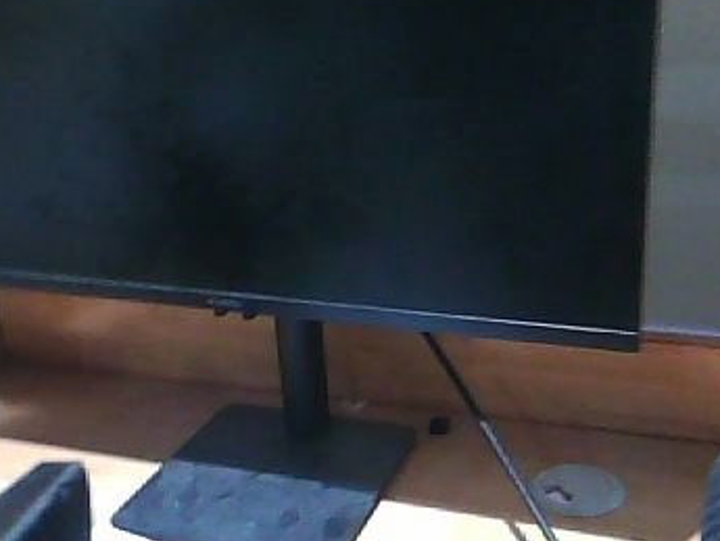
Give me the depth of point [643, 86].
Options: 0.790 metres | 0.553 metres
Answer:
0.553 metres
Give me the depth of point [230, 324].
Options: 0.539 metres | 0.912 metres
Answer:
0.912 metres
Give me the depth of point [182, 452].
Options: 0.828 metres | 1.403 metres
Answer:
0.828 metres
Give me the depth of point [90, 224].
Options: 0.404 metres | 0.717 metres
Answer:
0.717 metres
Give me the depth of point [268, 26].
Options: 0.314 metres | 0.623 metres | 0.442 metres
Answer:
0.623 metres
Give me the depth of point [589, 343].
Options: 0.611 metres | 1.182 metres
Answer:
0.611 metres
